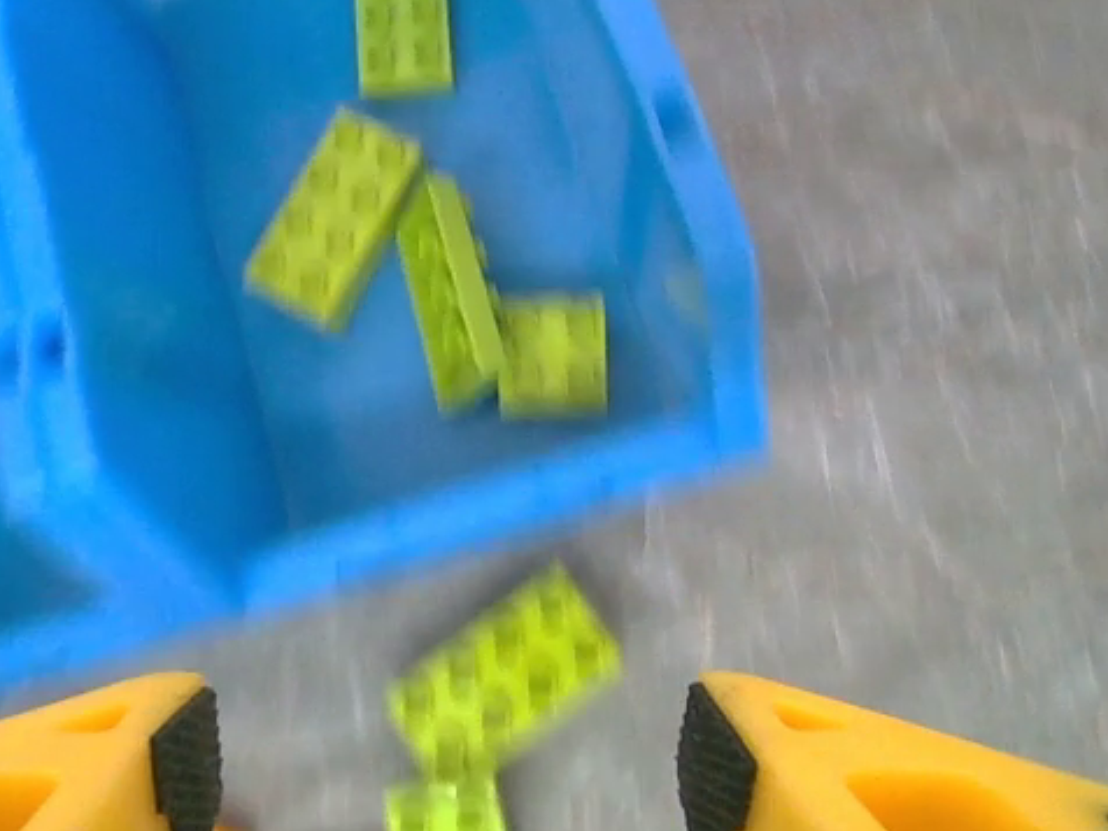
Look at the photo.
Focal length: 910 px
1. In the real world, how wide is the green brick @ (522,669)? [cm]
approximately 3.5 centimeters
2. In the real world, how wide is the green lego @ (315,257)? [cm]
approximately 3.4 centimeters
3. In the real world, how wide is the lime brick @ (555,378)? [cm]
approximately 3.0 centimeters
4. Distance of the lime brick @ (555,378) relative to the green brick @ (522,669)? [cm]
approximately 8.4 centimeters
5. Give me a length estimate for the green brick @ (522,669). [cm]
approximately 6.5 centimeters
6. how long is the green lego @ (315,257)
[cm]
approximately 6.5 centimeters
